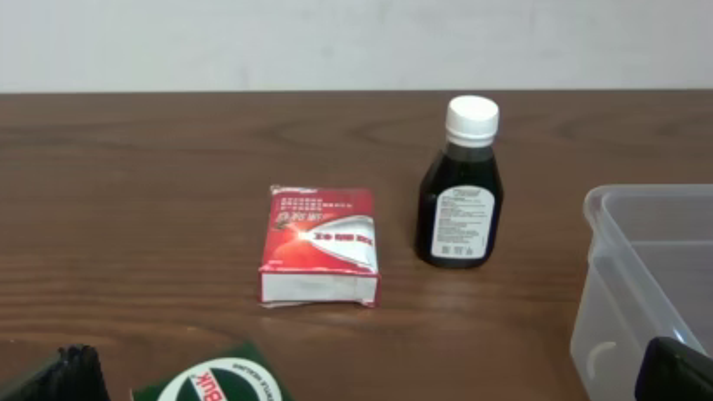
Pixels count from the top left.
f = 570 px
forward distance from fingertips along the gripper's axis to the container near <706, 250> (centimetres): 16.9
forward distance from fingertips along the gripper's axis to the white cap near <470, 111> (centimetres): 23.6
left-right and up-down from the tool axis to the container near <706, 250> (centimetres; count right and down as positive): (17.9, 9.0)
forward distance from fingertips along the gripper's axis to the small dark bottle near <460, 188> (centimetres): 23.1
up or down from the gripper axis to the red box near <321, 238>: down
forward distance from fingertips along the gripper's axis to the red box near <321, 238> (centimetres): 22.0
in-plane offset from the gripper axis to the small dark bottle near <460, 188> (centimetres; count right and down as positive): (6.2, 8.7)
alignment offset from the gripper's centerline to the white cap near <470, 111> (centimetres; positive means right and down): (6.5, 4.0)
